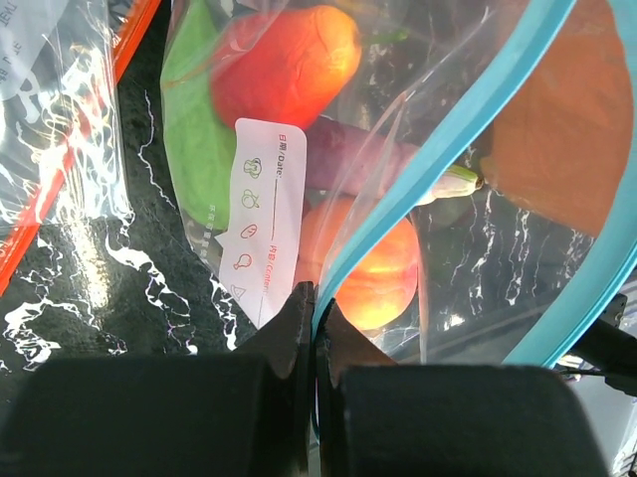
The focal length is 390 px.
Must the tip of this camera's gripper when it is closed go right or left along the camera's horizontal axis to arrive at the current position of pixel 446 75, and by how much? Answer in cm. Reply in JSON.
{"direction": "right", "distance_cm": 11.0}

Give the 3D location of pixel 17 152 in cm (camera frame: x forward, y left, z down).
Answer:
(23.4, 18.5, -5.5)

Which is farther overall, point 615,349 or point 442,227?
point 615,349

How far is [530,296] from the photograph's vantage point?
50.3 cm

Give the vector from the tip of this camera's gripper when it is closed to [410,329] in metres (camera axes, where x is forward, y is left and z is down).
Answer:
(0.291, -0.105, 0.080)

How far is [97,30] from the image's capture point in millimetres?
227

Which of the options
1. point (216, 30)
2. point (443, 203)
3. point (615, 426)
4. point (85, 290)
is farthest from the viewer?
point (615, 426)

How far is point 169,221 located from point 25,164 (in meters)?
0.092

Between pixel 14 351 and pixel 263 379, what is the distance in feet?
1.062

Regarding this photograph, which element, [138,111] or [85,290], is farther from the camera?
[85,290]

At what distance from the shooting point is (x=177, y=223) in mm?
289

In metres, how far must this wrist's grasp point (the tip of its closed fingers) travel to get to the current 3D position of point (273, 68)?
0.159

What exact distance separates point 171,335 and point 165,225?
9.6 centimetres

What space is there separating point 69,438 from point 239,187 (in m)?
0.206

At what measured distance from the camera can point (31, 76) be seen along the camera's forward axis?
224mm

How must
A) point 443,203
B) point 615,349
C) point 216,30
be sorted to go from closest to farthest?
1. point 216,30
2. point 443,203
3. point 615,349

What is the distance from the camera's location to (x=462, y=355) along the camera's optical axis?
48.5 cm

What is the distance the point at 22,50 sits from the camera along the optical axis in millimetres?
218

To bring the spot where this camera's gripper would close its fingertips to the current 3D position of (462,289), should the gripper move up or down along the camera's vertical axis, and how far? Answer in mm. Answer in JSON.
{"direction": "down", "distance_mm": 35}

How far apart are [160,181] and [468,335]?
15.47 inches

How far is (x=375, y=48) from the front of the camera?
0.304 metres

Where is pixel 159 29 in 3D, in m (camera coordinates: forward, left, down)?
(0.242, 0.101, -0.134)

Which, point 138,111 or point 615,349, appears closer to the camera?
point 138,111

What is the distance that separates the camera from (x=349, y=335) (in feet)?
0.312

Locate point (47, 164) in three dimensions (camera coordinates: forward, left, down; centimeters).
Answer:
(24.3, 17.2, -4.9)

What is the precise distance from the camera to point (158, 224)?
283 millimetres
